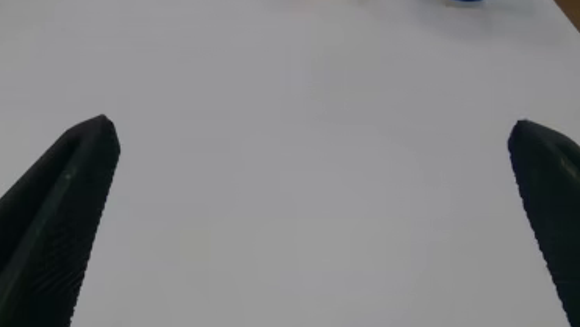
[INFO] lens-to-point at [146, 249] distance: 26.1 centimeters
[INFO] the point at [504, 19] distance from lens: 49.7 centimeters
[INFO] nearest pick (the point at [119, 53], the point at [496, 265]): the point at [496, 265]
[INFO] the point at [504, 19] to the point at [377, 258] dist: 33.6 centimeters
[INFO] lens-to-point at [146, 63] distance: 38.0 centimeters
